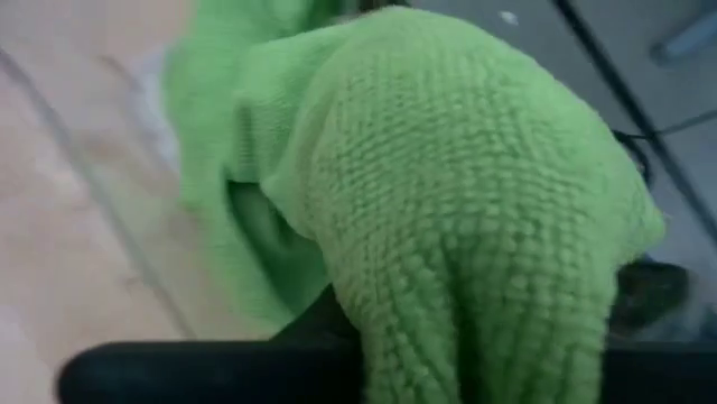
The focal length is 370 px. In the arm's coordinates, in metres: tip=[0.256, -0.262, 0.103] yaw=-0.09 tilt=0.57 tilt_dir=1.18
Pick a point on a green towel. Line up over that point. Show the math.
Green towel: pixel (439, 190)
Going straight down, the gripper lands at: (396, 266)
Offset right in the image ≈ -0.006 m, ignoring height (the point only appears right of the landing spot because of the viewpoint)
Offset up in the image ≈ 0.012 m
Image right, in the arm's axes = (cos(yaw), sin(yaw)) = (cos(-0.09), sin(-0.09)) = (0.996, -0.090)
Image up, in the arm's axes = (-sin(yaw), cos(yaw)) = (0.090, 0.996)
Move = offset right × image right + offset up × image up = -0.006 × (0.996, -0.090) + 0.012 × (0.090, 0.996) = (-0.005, 0.012) m
New position = tip + move = (0.256, -0.262) + (-0.005, 0.012) = (0.251, -0.250) m
Length of the move = √((-0.005)² + 0.012²) = 0.013 m
Lined up before the move (within 0.02 m)? 0.013 < 0.02, so yes
